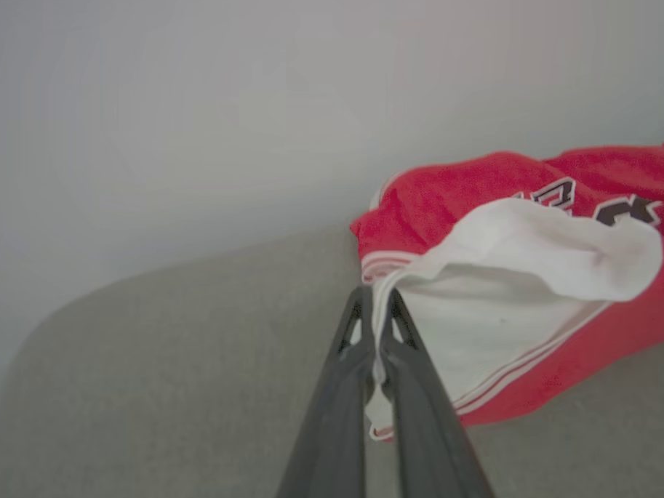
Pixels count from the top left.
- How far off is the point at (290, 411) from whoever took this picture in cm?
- 22.9 cm.
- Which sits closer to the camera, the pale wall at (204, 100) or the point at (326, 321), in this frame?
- The point at (326, 321).
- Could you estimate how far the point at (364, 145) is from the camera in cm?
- 42.4 cm.
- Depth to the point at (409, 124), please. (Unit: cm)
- 40.9 cm.
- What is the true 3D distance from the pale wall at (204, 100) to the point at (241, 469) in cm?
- 32.7 cm.
